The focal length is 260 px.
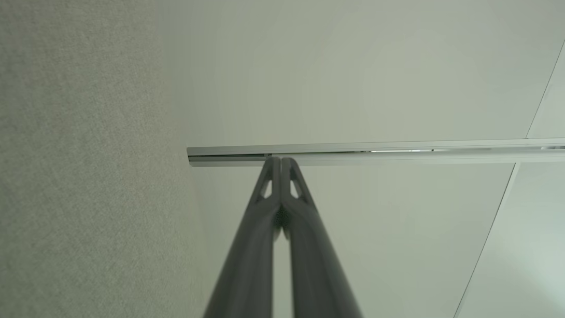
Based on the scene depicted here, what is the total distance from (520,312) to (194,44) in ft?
5.362

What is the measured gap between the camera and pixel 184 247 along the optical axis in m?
0.389

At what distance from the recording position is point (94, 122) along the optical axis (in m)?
0.207

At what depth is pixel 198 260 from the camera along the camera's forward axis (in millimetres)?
452

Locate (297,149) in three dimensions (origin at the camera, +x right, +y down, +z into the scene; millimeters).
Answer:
(48, -30, 740)

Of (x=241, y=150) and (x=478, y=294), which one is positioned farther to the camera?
(x=478, y=294)

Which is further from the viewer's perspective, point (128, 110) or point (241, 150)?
point (241, 150)

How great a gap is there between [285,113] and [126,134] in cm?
47.8

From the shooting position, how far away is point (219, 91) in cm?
66.0

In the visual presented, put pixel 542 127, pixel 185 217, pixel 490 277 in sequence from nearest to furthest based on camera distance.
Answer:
1. pixel 185 217
2. pixel 542 127
3. pixel 490 277

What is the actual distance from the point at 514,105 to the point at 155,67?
2.863 ft

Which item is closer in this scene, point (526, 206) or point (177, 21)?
point (177, 21)

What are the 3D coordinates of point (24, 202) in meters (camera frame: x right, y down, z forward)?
(-0.154, 0.026, 0.150)

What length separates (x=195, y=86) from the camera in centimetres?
65.5

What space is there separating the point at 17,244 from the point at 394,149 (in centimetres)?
76.9

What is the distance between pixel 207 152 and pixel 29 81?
0.604 metres

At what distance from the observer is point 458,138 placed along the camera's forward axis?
712 mm

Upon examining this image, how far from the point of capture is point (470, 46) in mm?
592

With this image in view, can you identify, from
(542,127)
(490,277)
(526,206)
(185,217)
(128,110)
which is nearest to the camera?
(128,110)

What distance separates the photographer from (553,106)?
64.9cm

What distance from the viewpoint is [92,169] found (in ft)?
0.672

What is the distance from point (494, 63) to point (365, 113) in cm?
34.3

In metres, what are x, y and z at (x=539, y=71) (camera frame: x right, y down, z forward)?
(0.676, -0.228, 0.613)
